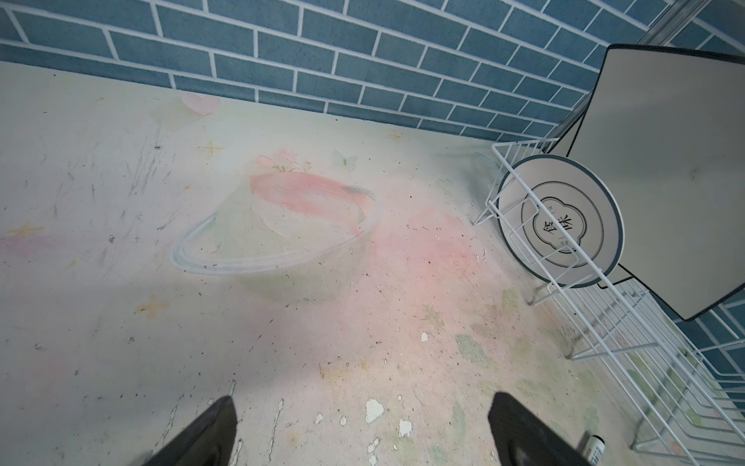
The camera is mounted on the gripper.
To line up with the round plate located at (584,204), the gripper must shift right.
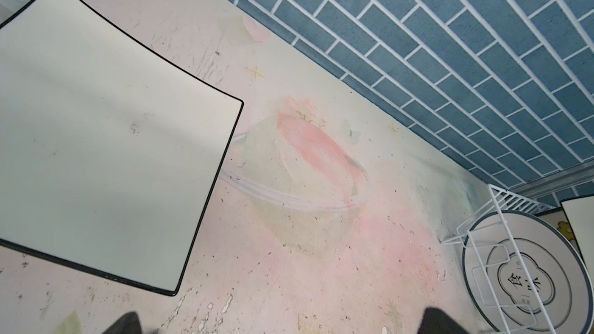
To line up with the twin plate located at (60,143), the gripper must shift left.
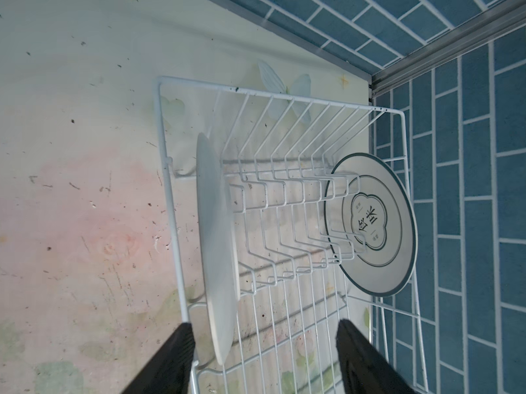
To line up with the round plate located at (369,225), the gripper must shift right.
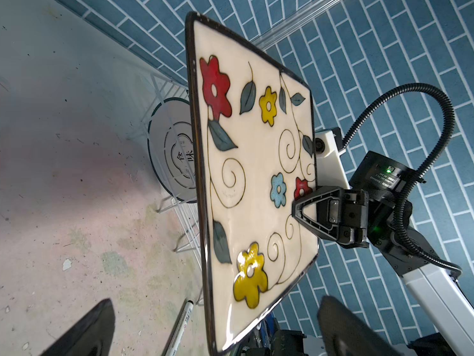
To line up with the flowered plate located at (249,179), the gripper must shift right.
